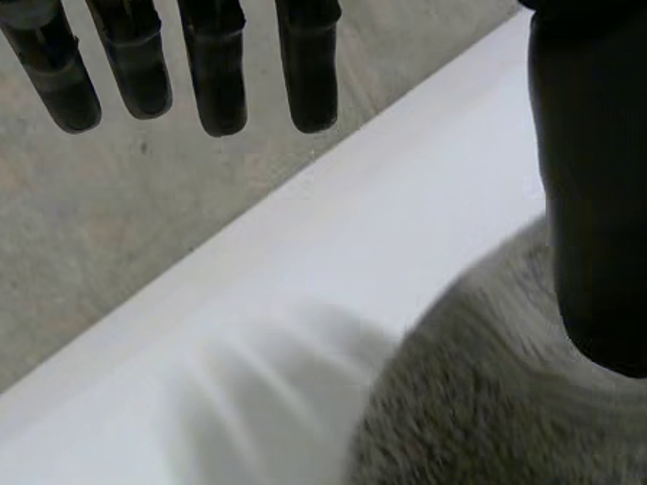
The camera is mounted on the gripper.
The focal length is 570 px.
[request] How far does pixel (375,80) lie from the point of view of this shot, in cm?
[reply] 58.5 centimetres.
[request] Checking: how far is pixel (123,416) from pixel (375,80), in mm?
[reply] 410 millimetres.
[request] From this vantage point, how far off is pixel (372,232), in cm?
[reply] 35.9 centimetres.
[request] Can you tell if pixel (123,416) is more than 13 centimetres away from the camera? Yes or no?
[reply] Yes.
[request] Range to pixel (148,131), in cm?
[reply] 49.9 centimetres.
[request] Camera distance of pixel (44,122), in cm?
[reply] 46.4 centimetres.
